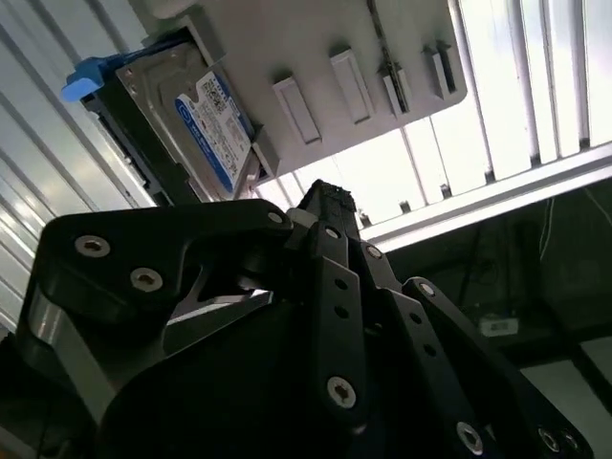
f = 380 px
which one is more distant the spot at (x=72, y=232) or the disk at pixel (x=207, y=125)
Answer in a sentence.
The disk at pixel (x=207, y=125) is the farther one.
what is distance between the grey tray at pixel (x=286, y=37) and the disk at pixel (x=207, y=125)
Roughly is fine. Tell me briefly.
Somewhere around 0.11 m.
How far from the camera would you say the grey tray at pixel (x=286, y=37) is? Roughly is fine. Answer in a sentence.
I'd say 0.28 m.
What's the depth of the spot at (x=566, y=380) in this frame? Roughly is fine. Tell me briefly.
About 1.39 m.
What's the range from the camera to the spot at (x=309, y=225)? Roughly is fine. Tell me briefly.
Depth: 0.13 m.
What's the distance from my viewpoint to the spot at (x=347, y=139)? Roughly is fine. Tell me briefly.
0.32 m or so.
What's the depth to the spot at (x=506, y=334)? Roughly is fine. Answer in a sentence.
I'd say 1.56 m.
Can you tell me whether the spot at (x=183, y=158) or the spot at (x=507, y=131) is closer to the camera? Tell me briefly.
the spot at (x=183, y=158)
